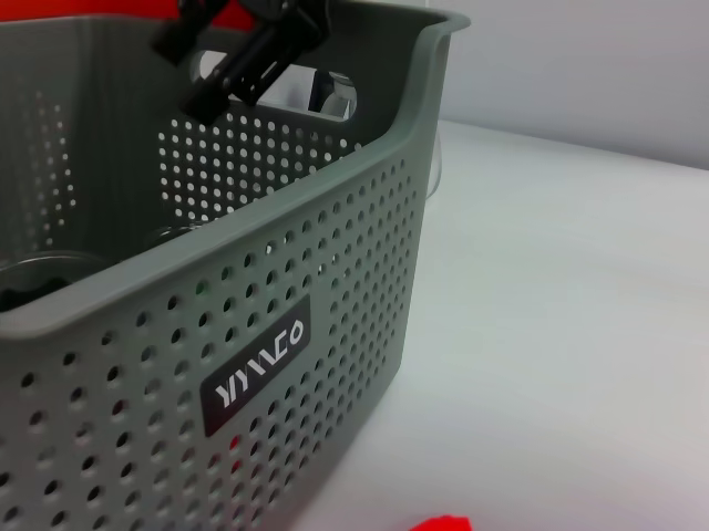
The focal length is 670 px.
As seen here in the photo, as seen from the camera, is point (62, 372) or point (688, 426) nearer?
point (62, 372)

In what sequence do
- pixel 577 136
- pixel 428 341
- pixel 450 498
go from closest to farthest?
pixel 450 498
pixel 428 341
pixel 577 136

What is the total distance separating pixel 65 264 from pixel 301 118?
18.3cm

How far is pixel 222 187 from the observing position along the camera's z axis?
0.433m

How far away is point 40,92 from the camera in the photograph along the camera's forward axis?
0.395 m

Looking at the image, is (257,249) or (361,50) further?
(361,50)

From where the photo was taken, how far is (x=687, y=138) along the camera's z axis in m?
0.795

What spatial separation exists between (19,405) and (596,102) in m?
0.806

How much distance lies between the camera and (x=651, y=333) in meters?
0.441

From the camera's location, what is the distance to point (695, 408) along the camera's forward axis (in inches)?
14.66

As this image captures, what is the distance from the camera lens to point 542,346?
0.420 metres

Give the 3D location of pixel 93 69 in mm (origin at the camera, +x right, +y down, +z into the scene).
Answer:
(-154, -123, 414)

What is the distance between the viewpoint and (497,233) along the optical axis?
57.4cm

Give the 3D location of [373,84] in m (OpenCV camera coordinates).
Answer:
(0.014, -0.099, 0.360)

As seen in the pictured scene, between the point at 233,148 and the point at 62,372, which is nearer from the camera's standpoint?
the point at 62,372

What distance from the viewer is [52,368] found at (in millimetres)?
145

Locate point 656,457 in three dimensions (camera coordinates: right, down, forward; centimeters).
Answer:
(15.2, 9.2, 33.5)

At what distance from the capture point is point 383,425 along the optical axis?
345 mm

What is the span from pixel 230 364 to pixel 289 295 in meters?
0.032

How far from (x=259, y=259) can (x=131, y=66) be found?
0.270 metres

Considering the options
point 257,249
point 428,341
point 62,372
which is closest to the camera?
point 62,372

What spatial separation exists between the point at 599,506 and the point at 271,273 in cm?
19.6

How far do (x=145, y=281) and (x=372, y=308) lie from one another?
0.158 metres
